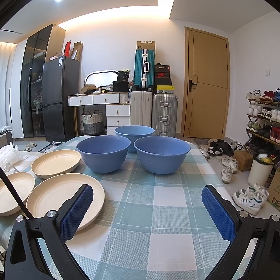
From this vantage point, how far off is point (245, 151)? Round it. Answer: 1.4 m
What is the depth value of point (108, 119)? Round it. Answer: 2.0 m
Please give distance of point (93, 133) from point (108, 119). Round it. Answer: 0.4 m
